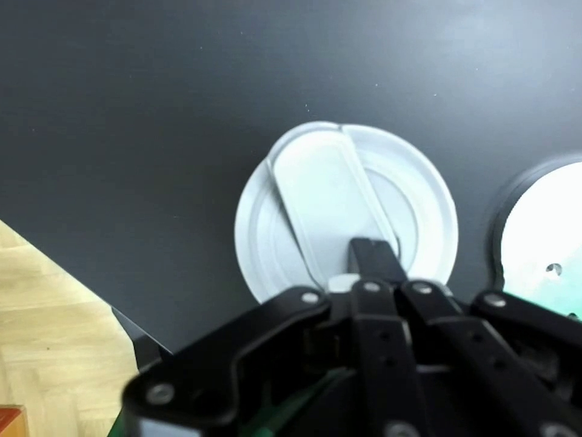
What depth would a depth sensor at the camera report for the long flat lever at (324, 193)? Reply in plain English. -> It's about 18.3 centimeters away.
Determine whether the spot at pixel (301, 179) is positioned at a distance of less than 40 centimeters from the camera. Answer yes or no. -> Yes
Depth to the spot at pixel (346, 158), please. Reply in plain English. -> Roughly 18.7 centimeters.
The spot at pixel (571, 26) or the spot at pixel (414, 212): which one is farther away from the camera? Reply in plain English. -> It's the spot at pixel (571, 26).
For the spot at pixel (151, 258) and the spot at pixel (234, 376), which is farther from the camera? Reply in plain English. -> The spot at pixel (151, 258) is further.
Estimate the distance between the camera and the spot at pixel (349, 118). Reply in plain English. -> 39.3 centimeters.
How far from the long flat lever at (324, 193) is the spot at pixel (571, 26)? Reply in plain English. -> Best guess: 32.6 centimeters.
